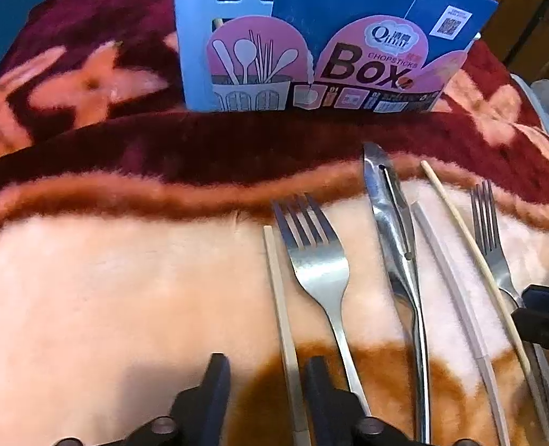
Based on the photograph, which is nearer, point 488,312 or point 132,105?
point 488,312

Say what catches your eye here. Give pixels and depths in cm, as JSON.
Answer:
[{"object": "pale chopstick", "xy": [286, 341], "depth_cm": 12.3}, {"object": "holder", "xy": [194, 24], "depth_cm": 13.5}, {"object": "grey chopstick", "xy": [464, 303], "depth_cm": 14.1}, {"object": "inner fork", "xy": [315, 267], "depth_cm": 13.6}, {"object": "thin bamboo chopstick", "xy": [486, 270], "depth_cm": 15.3}, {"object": "blanket", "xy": [94, 314], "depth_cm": 11.9}]

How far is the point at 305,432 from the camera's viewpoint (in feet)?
0.35

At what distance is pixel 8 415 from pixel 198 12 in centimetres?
20.4

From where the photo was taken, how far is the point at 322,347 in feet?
0.41

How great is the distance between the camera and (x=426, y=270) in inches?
5.90

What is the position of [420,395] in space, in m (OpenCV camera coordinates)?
(0.064, 0.071, 0.115)

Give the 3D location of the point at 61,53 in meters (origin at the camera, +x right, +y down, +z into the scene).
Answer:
(-0.176, -0.154, 0.207)

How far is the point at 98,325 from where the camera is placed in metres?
0.12

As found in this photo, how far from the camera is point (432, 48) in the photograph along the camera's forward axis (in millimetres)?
151

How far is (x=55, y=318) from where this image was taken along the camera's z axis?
4.53 inches

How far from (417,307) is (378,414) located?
0.05 m

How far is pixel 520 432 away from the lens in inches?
4.42

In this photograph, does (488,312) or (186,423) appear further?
(488,312)

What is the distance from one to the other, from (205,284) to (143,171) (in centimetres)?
6.9

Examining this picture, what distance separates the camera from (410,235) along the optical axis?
0.15 m

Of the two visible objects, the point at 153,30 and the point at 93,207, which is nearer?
the point at 93,207

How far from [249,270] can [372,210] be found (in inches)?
2.75
